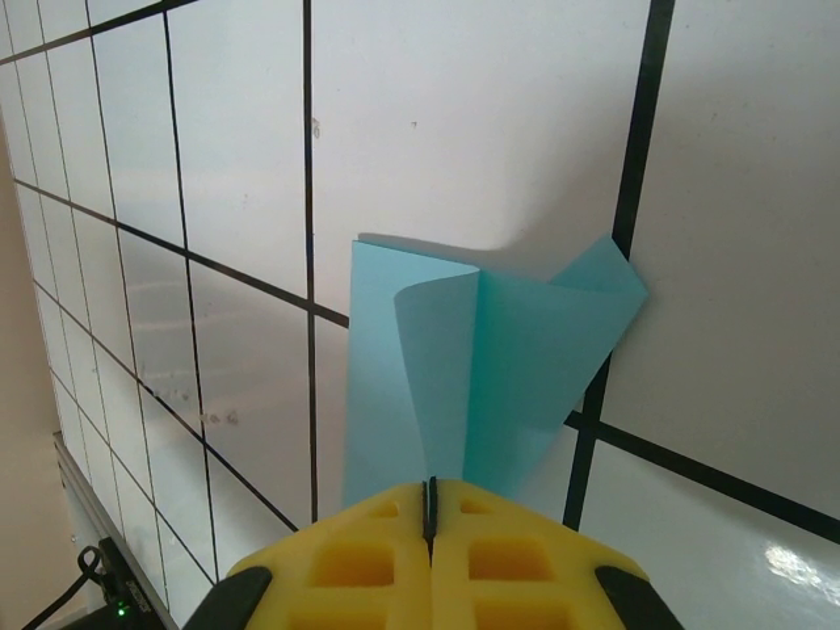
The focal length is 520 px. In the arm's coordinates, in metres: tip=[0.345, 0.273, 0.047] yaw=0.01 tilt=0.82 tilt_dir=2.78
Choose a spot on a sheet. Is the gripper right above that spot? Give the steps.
Sheet: pixel (486, 381)
Spot straight below the gripper: (534, 452)
Error right in the image ~ -0.013 m
Error up in the image ~ 0.014 m
Image right, in the arm's axes = (cos(yaw), sin(yaw)) = (cos(0.01), sin(0.01)) = (1.000, 0.010)
Image up, in the arm's axes = (-sin(yaw), cos(yaw)) = (-0.010, 1.000)
Move = error right * image right + error up * image up = -0.013 * (1.000, 0.010) + 0.014 * (-0.010, 1.000) = (-0.013, 0.014) m
Goal = tip + move = (0.345, 0.273) + (-0.013, 0.014) = (0.332, 0.287) m
Length of the move = sqrt((-0.013)**2 + 0.014**2) = 0.019 m
Lined up (within 0.02 m)? 0.019 < 0.02, so yes
